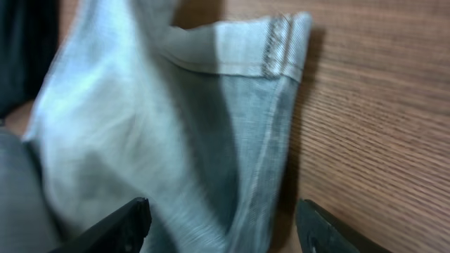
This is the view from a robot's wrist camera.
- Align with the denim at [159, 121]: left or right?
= left
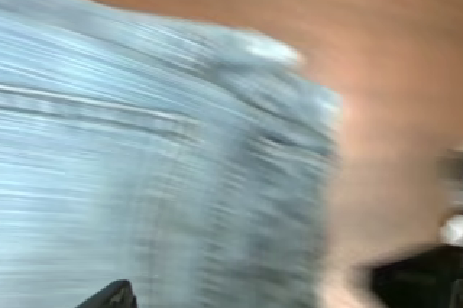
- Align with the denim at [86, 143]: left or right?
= left
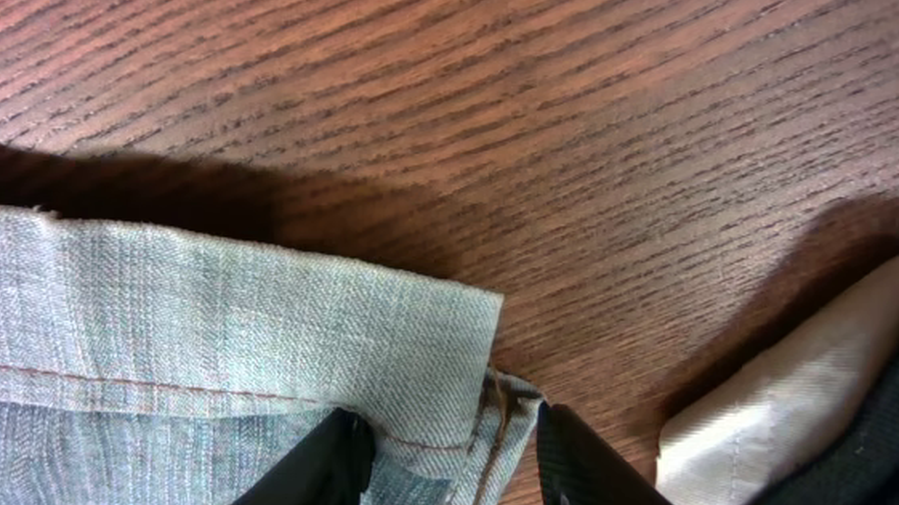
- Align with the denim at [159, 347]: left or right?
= left
